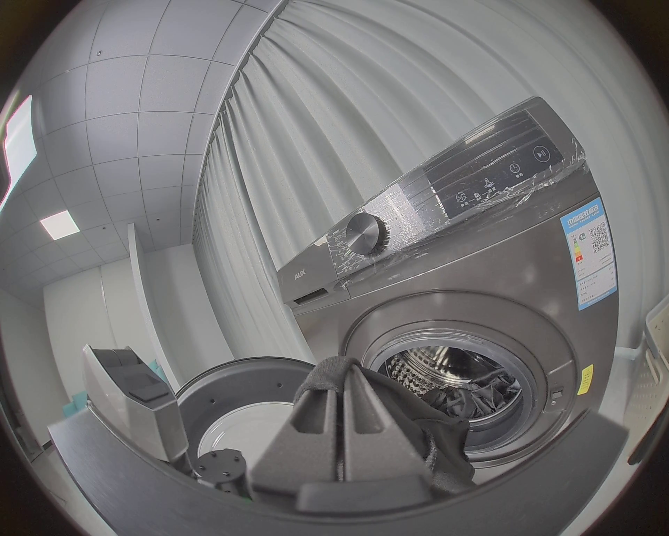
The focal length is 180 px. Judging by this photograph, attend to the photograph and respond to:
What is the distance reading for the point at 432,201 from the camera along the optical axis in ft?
0.623

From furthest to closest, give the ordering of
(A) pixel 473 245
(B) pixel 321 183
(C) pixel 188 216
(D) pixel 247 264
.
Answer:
(C) pixel 188 216 > (D) pixel 247 264 > (B) pixel 321 183 > (A) pixel 473 245

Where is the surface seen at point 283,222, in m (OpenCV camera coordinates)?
(-0.308, -0.266, 1.032)

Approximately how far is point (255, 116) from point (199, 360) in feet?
12.850

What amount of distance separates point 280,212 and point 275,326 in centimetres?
92.8

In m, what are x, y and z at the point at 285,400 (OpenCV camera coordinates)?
(-0.097, 0.257, 0.296)

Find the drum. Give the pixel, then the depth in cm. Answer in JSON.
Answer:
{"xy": [445, 363], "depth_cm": 53.1}

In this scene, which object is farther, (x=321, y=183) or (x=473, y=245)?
(x=321, y=183)

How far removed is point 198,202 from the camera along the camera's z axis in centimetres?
257.5

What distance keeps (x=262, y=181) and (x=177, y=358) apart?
3637 mm

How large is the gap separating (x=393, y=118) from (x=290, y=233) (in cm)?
77.9

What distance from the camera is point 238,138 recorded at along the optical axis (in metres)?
1.226

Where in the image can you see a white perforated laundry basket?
[652, 363]

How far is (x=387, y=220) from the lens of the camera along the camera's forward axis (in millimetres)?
233

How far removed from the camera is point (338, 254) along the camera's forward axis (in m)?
0.301

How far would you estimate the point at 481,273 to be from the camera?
0.573 ft

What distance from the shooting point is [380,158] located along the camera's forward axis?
66.9cm

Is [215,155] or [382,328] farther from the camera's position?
[215,155]

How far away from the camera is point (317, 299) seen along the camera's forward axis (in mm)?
372
